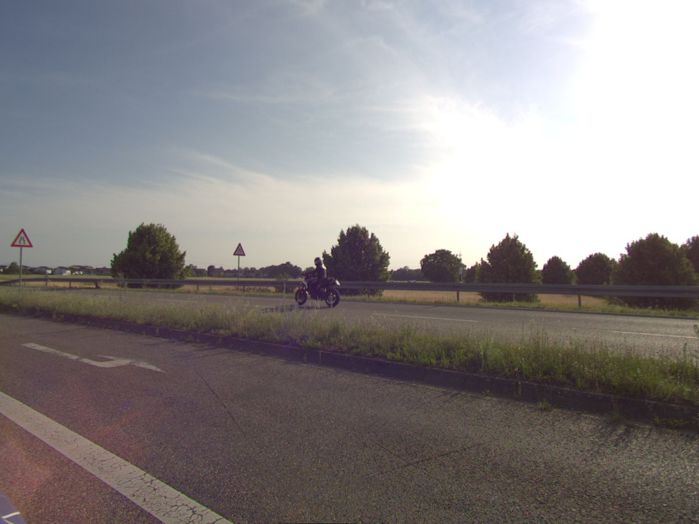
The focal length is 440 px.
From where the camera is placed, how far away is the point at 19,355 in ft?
24.3

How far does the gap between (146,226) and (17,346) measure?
29.4 meters

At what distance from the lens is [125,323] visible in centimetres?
1049

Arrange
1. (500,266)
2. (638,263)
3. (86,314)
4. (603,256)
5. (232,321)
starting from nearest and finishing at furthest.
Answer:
(232,321), (86,314), (500,266), (638,263), (603,256)

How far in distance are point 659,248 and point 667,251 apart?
629 millimetres

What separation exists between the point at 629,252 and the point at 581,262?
1793 inches

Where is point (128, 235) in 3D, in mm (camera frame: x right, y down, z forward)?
(-18685, -2202, 35690)

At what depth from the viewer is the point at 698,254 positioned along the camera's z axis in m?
48.9

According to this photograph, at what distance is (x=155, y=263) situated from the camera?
34167 millimetres

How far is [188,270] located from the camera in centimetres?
3739

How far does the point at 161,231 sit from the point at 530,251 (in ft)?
96.6

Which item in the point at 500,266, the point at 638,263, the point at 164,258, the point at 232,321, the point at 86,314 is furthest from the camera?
the point at 638,263

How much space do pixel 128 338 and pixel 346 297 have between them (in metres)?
7.47

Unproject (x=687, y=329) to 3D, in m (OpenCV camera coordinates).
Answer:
(7.30, 1.41, 9.95)

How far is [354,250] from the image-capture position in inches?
1241

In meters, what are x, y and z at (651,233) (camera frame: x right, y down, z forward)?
(25.70, -2.39, 39.05)

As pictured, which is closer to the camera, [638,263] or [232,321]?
[232,321]

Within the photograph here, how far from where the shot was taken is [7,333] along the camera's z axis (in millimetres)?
10113

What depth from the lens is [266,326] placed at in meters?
8.28

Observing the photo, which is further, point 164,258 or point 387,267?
point 164,258

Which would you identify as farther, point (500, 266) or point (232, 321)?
point (500, 266)

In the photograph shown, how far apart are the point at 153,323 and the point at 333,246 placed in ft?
76.8

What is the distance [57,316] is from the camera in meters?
12.6
